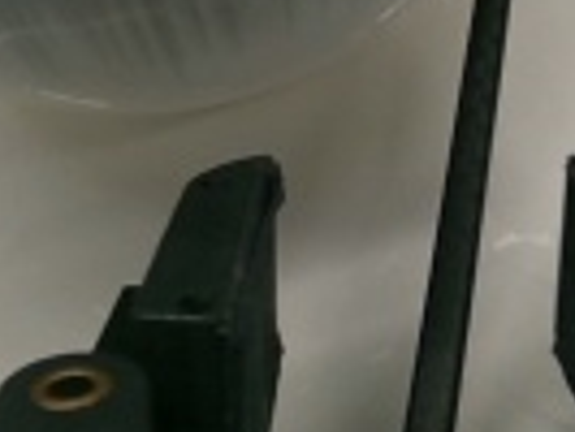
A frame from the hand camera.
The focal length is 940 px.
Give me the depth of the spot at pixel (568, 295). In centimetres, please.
9.2 cm
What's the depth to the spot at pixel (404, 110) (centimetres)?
15.7 cm
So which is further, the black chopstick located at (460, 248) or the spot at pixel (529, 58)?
The spot at pixel (529, 58)
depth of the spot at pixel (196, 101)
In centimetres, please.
12.8 cm
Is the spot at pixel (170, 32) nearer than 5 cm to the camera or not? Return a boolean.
False
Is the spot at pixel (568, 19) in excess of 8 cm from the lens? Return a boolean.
True
